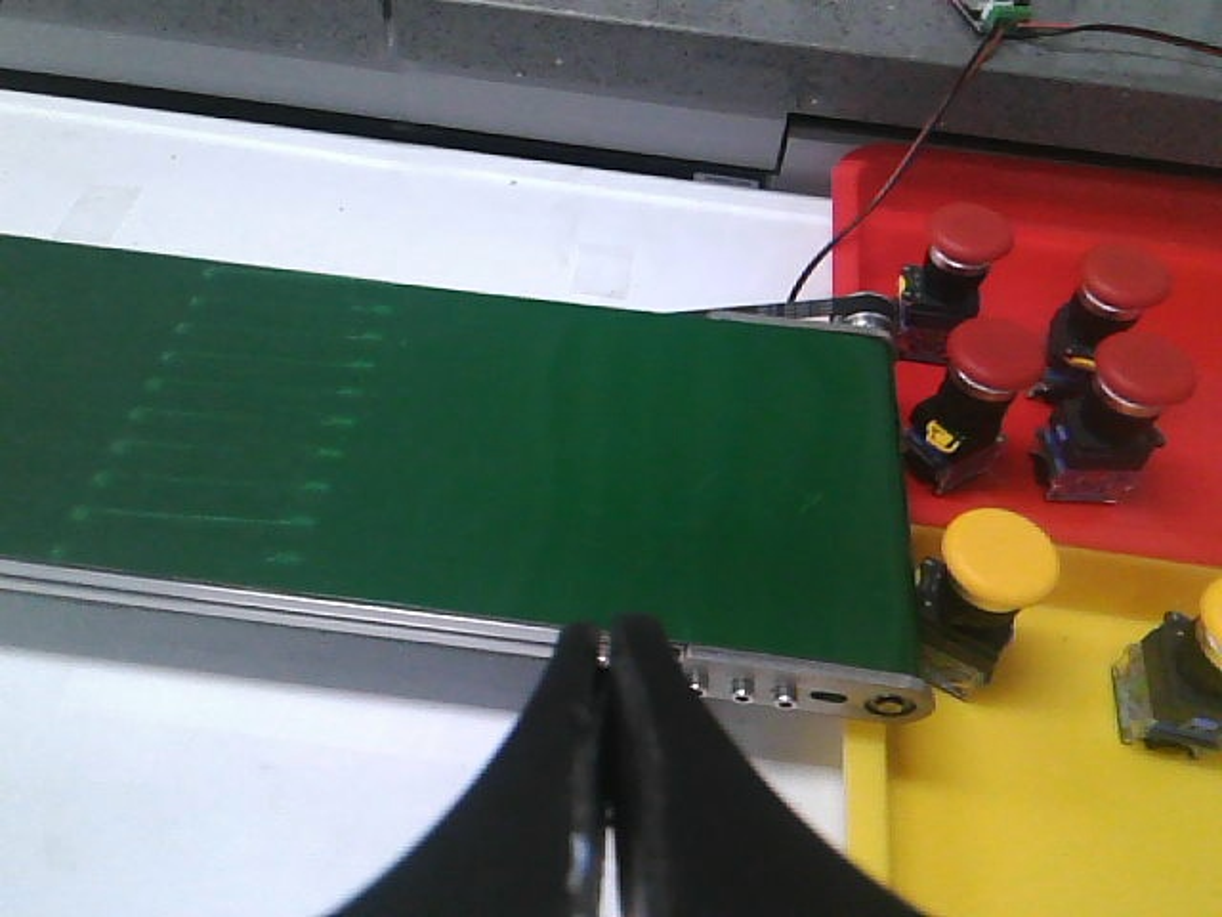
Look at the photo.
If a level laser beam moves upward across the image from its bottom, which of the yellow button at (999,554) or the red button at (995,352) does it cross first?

The yellow button.

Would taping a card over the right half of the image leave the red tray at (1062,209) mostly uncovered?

No.

